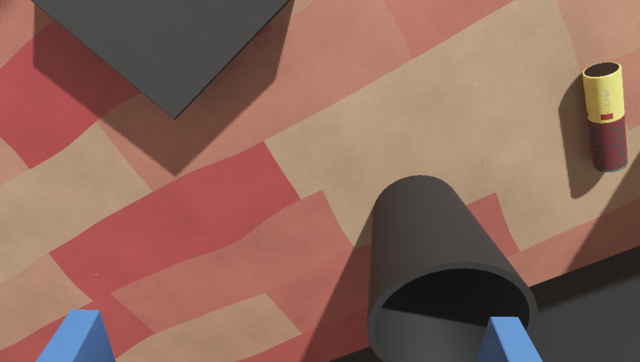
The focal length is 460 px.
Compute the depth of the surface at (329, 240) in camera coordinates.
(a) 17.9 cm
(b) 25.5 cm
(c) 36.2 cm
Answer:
b
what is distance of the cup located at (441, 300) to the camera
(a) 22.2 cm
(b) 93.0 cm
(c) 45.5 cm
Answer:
a
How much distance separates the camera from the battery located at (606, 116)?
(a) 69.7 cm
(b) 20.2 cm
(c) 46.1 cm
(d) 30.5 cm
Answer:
b
